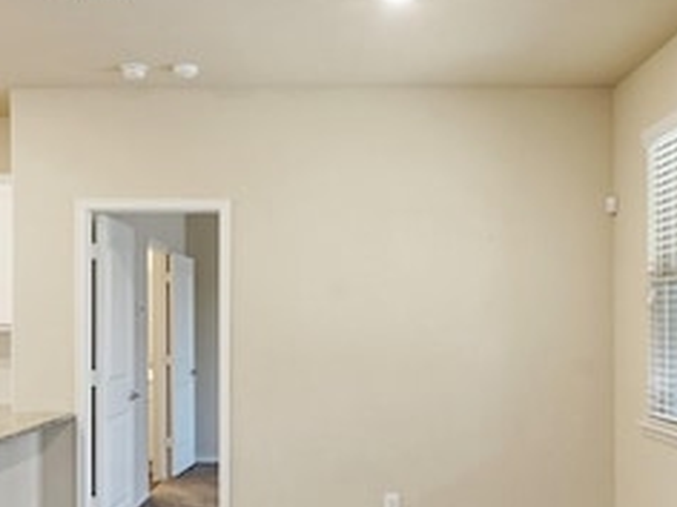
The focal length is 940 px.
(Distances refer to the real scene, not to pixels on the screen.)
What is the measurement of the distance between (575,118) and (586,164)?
0.85 feet

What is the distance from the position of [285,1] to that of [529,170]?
1.92m

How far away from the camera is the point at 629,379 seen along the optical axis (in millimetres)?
4959

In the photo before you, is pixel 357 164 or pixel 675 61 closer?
pixel 675 61

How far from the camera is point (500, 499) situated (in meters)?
5.13

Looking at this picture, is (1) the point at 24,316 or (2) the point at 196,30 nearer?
(2) the point at 196,30

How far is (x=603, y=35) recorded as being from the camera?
4.46 metres

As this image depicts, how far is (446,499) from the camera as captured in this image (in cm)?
512

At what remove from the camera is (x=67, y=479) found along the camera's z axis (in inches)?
201

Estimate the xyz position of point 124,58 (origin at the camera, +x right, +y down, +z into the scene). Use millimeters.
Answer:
(-1041, -930, 4701)

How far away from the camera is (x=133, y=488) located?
20.3 feet

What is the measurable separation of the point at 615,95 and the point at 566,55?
2.26ft

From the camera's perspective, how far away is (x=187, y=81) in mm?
5131

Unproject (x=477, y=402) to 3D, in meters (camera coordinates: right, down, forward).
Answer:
(0.76, 0.83, 5.16)

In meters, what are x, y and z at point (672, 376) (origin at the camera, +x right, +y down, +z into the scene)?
(1.57, 0.59, 4.45)

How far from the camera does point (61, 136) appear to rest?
207 inches

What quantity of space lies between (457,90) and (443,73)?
1.02 ft

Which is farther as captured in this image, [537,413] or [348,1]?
[537,413]

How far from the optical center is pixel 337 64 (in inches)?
191

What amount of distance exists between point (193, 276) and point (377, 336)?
15.5 ft

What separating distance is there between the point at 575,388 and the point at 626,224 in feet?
3.03
